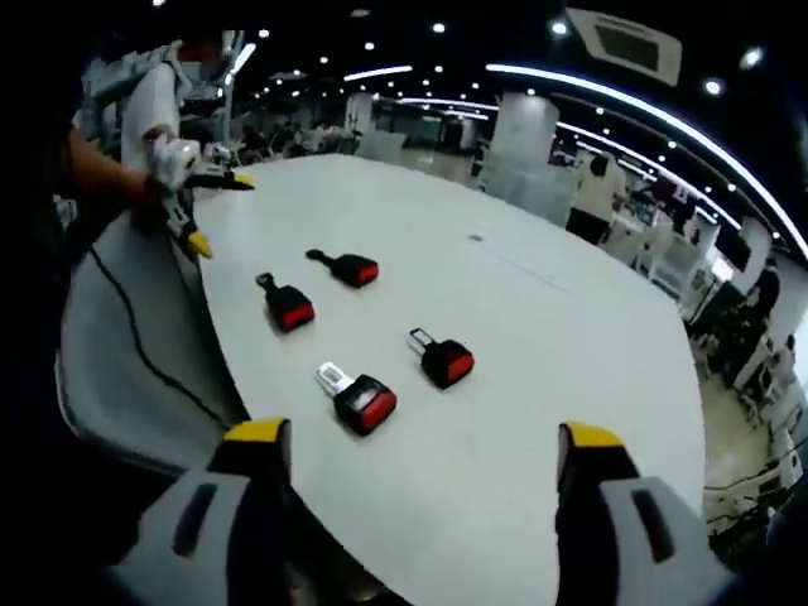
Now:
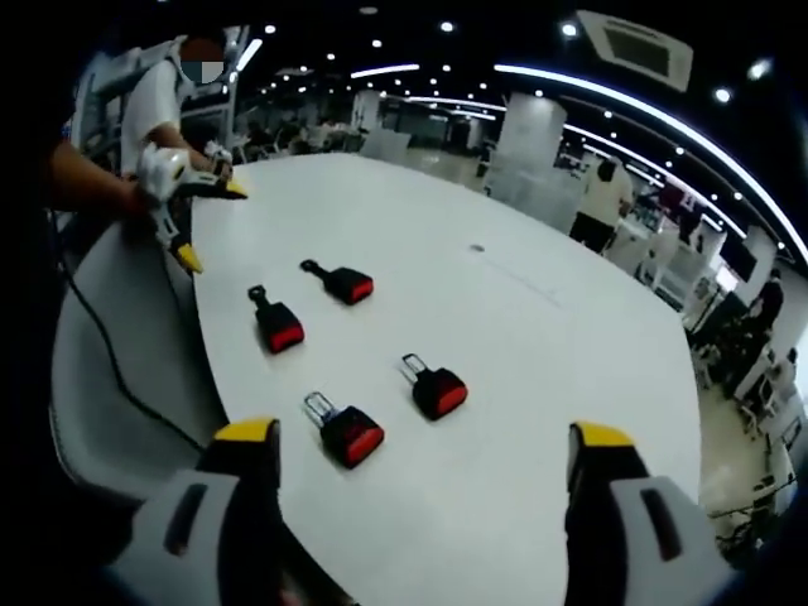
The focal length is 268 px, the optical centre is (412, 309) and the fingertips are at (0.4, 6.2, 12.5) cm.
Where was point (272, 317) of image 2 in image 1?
[281, 300]
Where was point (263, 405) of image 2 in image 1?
[275, 383]
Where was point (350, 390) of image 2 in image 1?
[361, 363]
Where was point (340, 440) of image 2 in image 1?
[353, 408]
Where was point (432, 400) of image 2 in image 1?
[441, 369]
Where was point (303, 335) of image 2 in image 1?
[314, 313]
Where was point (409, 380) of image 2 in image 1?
[417, 352]
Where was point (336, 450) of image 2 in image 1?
[349, 418]
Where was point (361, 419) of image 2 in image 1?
[374, 385]
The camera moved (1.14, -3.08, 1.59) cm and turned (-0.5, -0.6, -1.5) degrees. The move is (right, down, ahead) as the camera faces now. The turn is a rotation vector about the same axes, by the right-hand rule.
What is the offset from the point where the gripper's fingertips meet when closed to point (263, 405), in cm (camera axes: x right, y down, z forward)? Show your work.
Match in image 1: (275, 383)
Lens distortion: too large to triangulate
Depth ≈ 23.4 cm
Right of the camera ≈ -15.5 cm
Down from the camera ≈ 10.1 cm
From the fingertips = (right, down, depth) - fingertips = (-15.5, 10.1, 23.4) - (0.4, 6.2, 12.5) = (-15.9, 3.9, 10.9) cm
Is that point where the fingertips would close? no
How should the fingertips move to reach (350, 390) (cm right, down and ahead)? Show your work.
Match in image 1: (361, 363)
Lens distortion: too large to triangulate
Depth ≈ 27.3 cm
Right of the camera ≈ -6.7 cm
Down from the camera ≈ 8.8 cm
From the fingertips = (right, down, depth) - fingertips = (-6.7, 8.8, 27.3) - (0.4, 6.2, 12.5) = (-7.1, 2.6, 14.8) cm
Is that point where the fingertips would close? no
